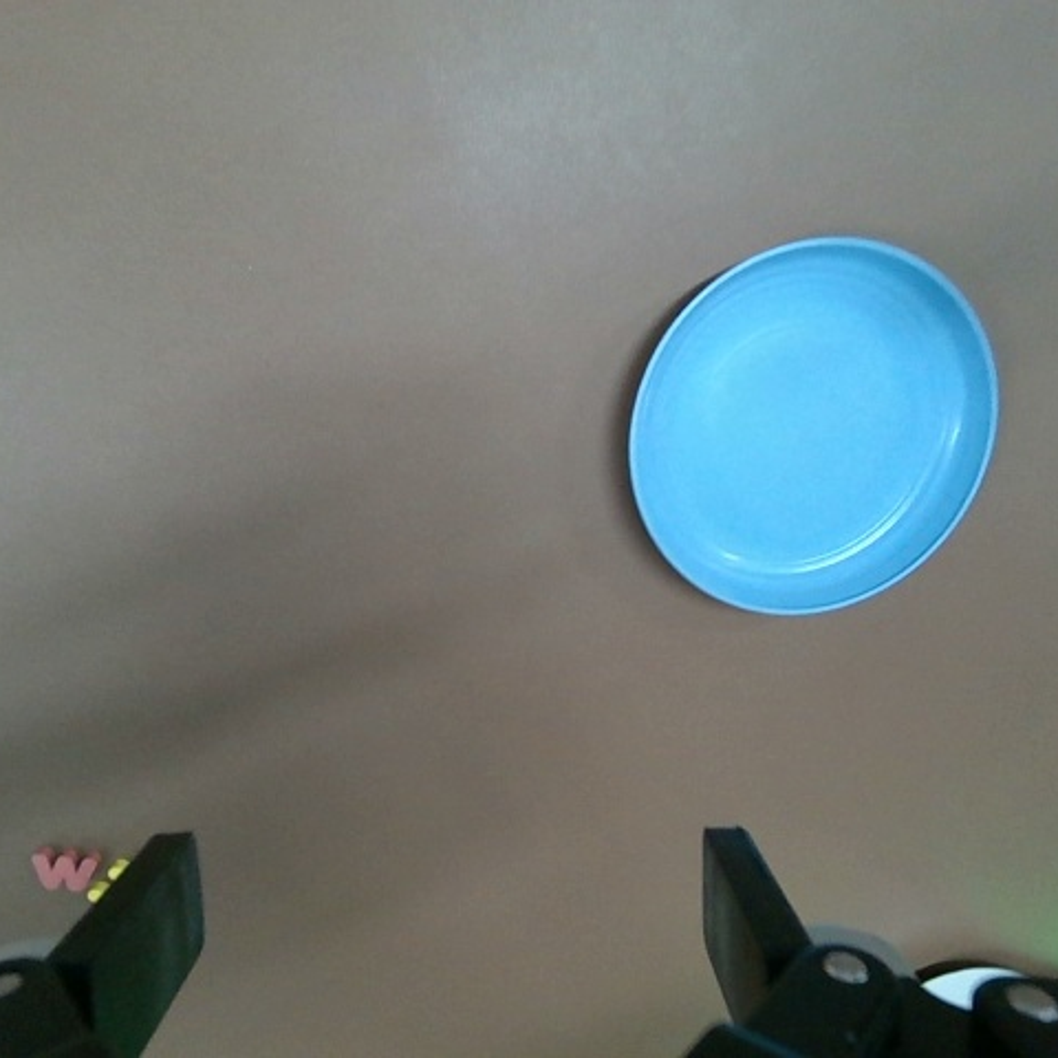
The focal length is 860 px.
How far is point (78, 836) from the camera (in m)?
0.50
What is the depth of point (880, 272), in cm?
43.0
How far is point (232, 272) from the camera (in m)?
0.41
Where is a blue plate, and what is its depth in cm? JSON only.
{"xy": [816, 413], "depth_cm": 45.9}
